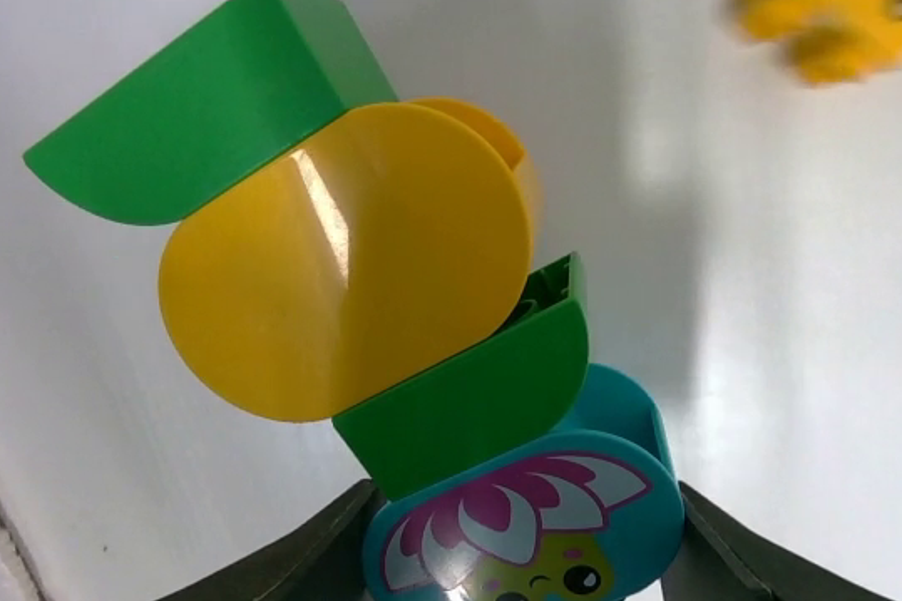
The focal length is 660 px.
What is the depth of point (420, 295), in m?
0.10
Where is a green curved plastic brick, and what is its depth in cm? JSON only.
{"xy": [276, 62], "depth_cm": 8.7}
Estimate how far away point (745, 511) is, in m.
0.19
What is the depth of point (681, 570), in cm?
12.1
